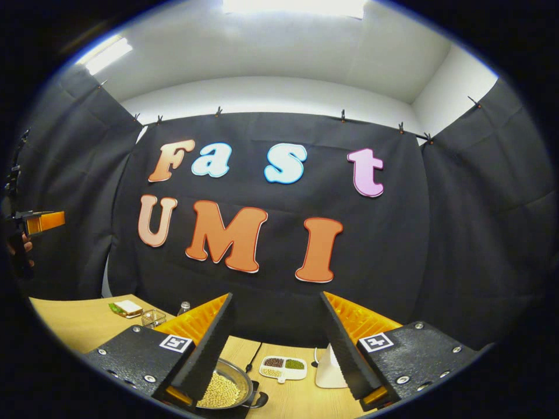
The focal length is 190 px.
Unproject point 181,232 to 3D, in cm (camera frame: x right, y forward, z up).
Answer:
(-42.2, 72.3, -11.1)

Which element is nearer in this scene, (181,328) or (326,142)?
(181,328)

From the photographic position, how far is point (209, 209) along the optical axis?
2.366 feet

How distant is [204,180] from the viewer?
764 mm

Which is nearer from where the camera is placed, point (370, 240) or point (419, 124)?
point (370, 240)

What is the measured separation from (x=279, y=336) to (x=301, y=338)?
9.5 cm

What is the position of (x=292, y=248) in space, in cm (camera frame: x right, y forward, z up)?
(4.7, 64.9, -15.6)

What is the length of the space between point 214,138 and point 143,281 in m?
0.930

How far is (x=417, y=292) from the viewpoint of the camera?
543 mm

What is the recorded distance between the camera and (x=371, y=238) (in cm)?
60.5

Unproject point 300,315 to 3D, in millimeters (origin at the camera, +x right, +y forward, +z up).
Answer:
(84, 607, -460)

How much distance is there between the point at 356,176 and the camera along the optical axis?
0.649 m

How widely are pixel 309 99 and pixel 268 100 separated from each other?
340 mm

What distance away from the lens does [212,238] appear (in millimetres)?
697

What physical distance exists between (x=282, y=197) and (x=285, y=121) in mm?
446

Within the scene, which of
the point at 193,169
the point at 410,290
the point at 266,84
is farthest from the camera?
the point at 266,84

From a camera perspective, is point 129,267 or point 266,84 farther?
point 266,84

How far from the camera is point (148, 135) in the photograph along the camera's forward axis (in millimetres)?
937

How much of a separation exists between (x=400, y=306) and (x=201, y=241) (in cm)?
89.5

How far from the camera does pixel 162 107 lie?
4.619ft

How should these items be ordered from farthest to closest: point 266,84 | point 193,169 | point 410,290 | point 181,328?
1. point 266,84
2. point 193,169
3. point 410,290
4. point 181,328

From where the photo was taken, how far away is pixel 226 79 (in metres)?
1.451

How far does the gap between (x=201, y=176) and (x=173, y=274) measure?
20.66 inches
